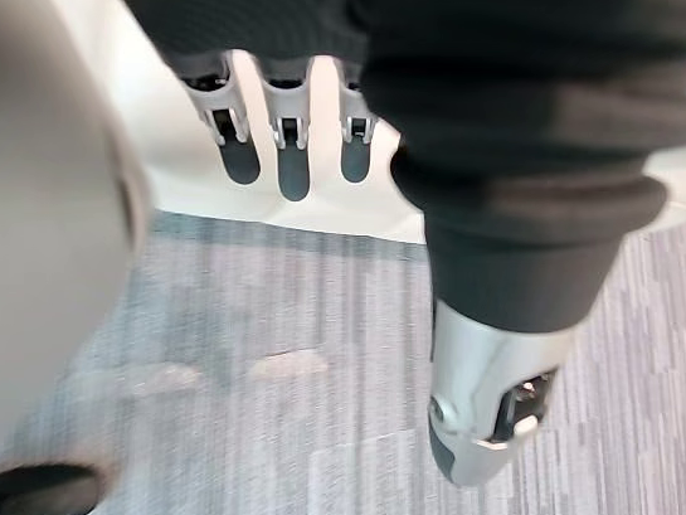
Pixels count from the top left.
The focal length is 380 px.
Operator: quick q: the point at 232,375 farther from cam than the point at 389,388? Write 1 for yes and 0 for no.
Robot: 0
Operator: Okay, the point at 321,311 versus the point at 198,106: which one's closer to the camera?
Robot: point at 198,106
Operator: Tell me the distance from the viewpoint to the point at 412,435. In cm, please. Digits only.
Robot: 73
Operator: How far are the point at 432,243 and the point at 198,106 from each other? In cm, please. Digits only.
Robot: 9
